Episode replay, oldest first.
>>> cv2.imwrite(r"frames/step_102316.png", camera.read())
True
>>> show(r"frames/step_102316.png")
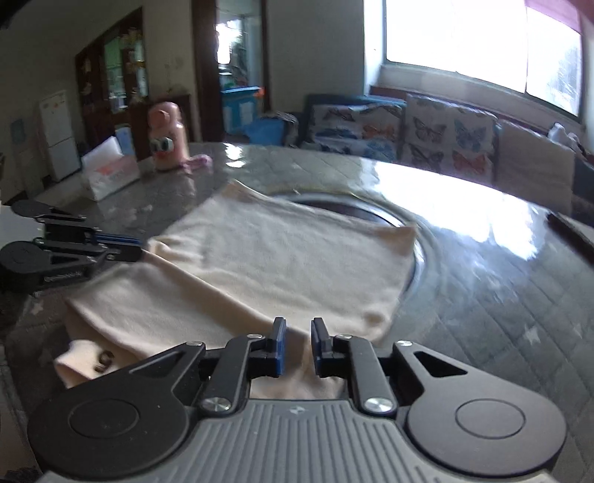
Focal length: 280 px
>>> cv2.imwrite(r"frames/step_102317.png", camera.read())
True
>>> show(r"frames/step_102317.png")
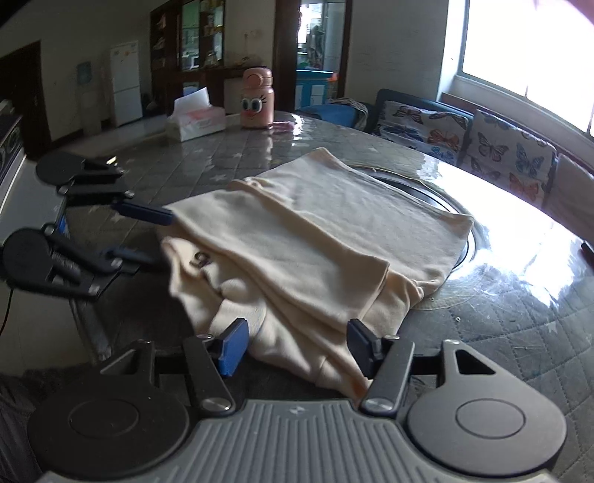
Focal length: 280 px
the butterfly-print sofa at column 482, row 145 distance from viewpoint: 131.4 cm
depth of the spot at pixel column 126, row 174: 40.6 cm
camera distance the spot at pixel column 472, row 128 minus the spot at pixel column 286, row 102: -127.0 cm
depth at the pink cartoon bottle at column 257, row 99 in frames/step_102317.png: 55.9 cm
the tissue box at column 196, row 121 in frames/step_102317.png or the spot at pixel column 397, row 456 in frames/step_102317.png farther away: The tissue box at column 196, row 121 in frames/step_102317.png
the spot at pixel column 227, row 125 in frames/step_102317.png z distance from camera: 63.3 cm
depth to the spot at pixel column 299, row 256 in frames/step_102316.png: 29.1 cm
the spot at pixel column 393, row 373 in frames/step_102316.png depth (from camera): 7.8 cm
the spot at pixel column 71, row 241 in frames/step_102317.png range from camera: 15.2 cm
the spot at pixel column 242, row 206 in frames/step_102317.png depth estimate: 29.3 cm
